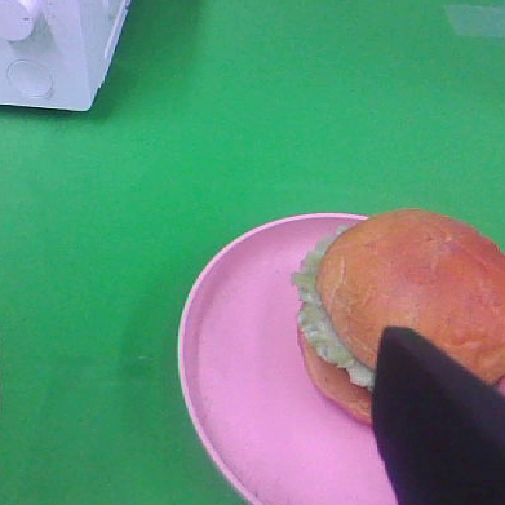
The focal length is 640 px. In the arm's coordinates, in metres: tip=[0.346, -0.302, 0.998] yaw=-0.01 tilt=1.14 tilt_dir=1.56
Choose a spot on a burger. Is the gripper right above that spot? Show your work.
Burger: at (419, 298)
Spot straight below the gripper: below the image
Gap right in the image: about 0.115 m
Gap up in the image: about 0.120 m
Image right, in the arm's axes = (cos(yaw), sin(yaw)) = (cos(-0.01), sin(-0.01)) = (1.000, -0.010)
Image up, in the arm's axes = (-sin(yaw), cos(yaw)) = (0.010, 1.000)
Move = gap right * image right + gap up * image up = 0.115 * (1.000, -0.010) + 0.120 * (0.010, 1.000) = (0.116, 0.119) m
Goal = tip + move = (0.346, -0.302) + (0.116, 0.119) = (0.462, -0.183) m
Distance to move = sqrt(0.116^2 + 0.119^2) = 0.166 m
Lined up (within 0.02 m)? 0.166 >= 0.02, so no
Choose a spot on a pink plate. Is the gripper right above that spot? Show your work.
Pink plate: at (231, 364)
Spot straight below the gripper: below the image
Gap right in the image: about 0.033 m
Gap up in the image: about 0.134 m
Image right, in the arm's axes = (cos(yaw), sin(yaw)) = (cos(-0.01), sin(-0.01)) = (1.000, -0.010)
Image up, in the arm's axes = (-sin(yaw), cos(yaw)) = (0.010, 1.000)
Move = gap right * image right + gap up * image up = 0.033 * (1.000, -0.010) + 0.134 * (0.010, 1.000) = (0.034, 0.134) m
Goal = tip + move = (0.346, -0.302) + (0.034, 0.134) = (0.380, -0.168) m
Distance to move = sqrt(0.034^2 + 0.134^2) = 0.138 m
Lined up (within 0.02 m)? 0.138 >= 0.02, so no
